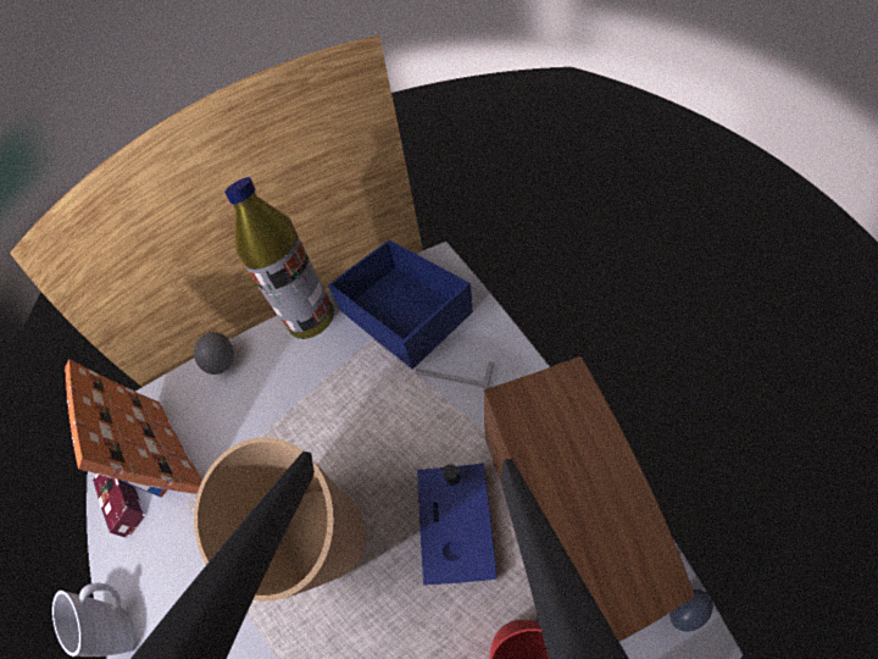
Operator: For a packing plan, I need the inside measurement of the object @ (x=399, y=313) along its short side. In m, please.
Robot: 0.10 m.
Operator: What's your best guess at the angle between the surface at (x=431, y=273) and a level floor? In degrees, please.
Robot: 90°.
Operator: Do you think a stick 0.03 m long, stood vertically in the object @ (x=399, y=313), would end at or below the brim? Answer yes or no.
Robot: Yes.
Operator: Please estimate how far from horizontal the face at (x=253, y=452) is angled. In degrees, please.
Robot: 84°.
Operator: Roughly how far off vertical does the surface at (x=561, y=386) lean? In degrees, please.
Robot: 90°.
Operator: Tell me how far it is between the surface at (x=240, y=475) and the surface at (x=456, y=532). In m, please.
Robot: 0.19 m.
